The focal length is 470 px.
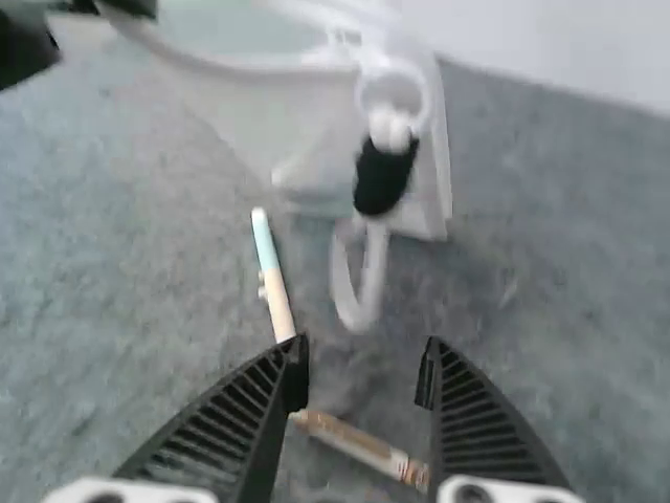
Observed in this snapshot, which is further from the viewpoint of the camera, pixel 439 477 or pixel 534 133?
pixel 534 133

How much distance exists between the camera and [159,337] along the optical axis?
0.920ft

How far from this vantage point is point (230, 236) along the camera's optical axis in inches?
12.64

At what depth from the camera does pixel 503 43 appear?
0.445 metres

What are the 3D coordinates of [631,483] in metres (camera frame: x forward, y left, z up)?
(0.208, -0.127, -0.102)

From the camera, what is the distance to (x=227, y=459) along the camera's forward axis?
0.277 ft

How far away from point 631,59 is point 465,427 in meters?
0.411

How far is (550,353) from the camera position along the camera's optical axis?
24.7 cm

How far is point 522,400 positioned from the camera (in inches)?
9.24

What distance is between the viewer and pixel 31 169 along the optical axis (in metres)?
0.395

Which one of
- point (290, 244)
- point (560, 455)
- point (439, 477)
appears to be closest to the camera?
point (439, 477)

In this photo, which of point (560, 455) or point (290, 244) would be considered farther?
point (290, 244)

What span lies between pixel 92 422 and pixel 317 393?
0.123m

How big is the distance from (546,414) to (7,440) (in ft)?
0.927

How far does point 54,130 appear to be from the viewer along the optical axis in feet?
1.399

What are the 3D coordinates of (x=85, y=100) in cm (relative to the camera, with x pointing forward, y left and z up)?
(45.0, 24.6, 14.4)
